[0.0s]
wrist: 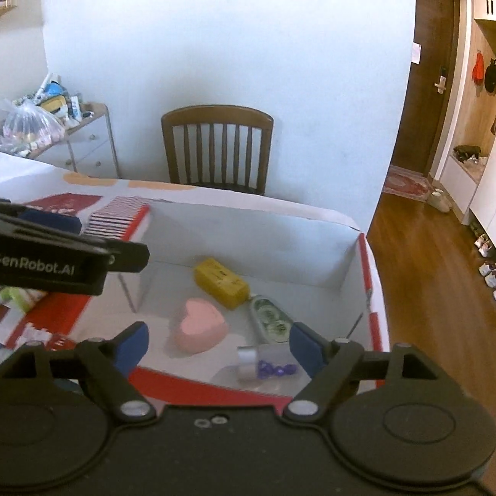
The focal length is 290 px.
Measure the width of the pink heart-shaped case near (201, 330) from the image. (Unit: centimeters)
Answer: 6 cm
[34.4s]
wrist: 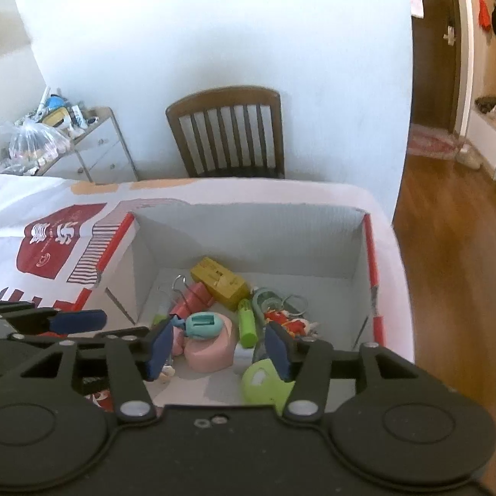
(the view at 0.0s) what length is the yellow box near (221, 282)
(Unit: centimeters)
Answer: 8 cm
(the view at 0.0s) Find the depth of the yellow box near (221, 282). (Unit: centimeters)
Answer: 36 cm
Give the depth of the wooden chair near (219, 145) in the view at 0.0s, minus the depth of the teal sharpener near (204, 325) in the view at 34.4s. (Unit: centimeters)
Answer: 88 cm
